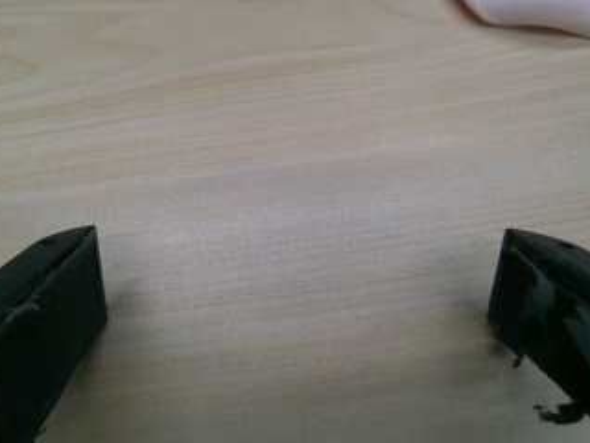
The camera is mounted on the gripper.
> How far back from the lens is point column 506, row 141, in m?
That's 0.124m.
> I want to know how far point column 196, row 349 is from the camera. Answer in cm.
The depth is 9.1cm.
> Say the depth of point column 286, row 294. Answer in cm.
Roughly 9.9cm.
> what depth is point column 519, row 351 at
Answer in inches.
Depth: 3.2in.
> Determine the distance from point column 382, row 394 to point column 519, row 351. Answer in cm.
2.9cm or so.
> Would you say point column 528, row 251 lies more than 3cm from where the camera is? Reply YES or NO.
YES.
